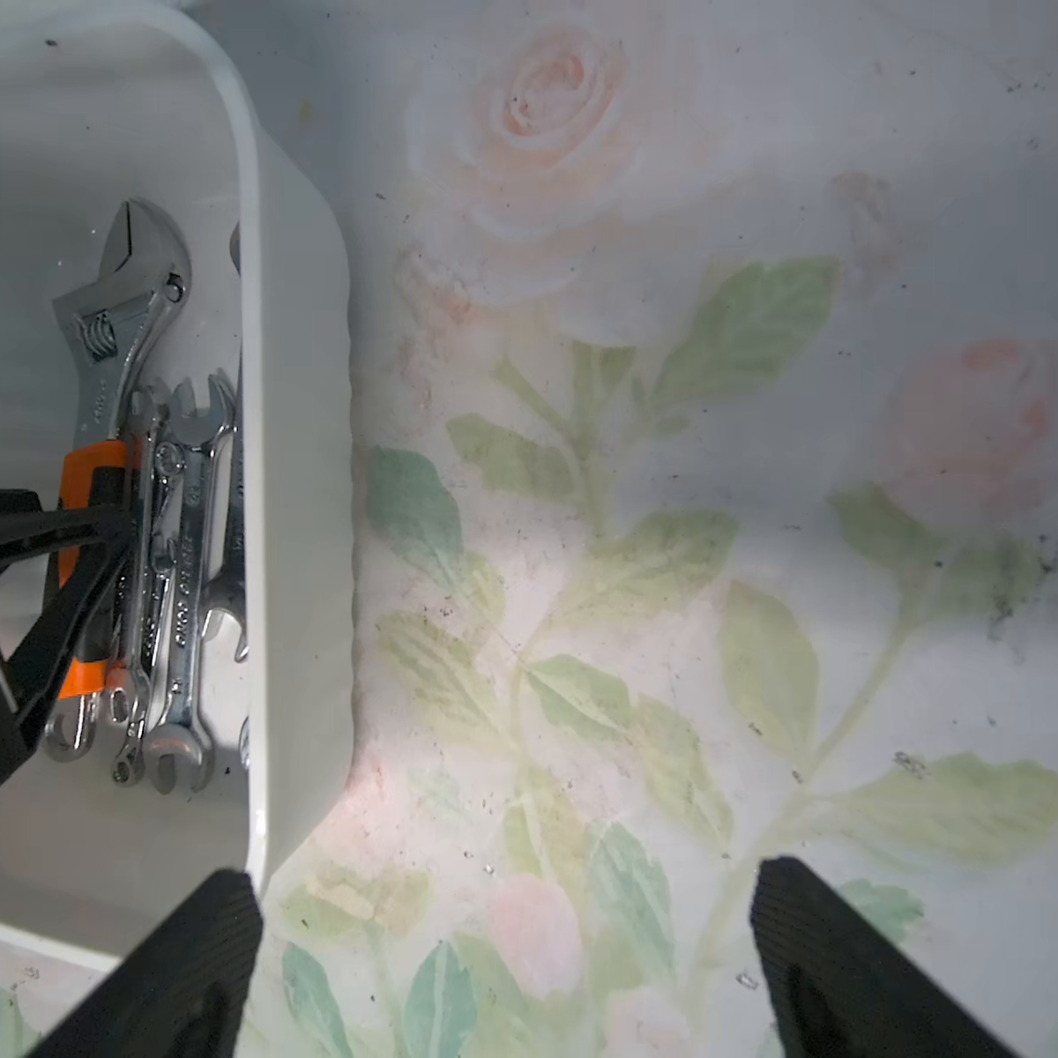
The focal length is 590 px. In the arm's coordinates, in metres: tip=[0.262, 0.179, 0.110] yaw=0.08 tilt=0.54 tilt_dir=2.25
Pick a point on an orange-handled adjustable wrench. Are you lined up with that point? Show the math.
Orange-handled adjustable wrench: pixel (120, 312)
Where the gripper would land: (587, 702)
Error right in the image ≈ -0.186 m
Error up in the image ≈ 0.131 m
Image right, in the arm's axes = (cos(yaw), sin(yaw)) = (cos(0.08), sin(0.08)) = (0.997, 0.080)
Image up, in the arm's axes = (-sin(yaw), cos(yaw)) = (-0.080, 0.997)
Move = error right × image right + error up × image up = -0.186 × (0.997, 0.080) + 0.131 × (-0.080, 0.997) = (-0.196, 0.116) m
Goal = tip + move = (0.262, 0.179) + (-0.196, 0.116) = (0.066, 0.295) m
Distance to move = √((-0.196)² + 0.116²) = 0.228 m
Lined up (within 0.02 m)? 0.228 ≥ 0.02, so no
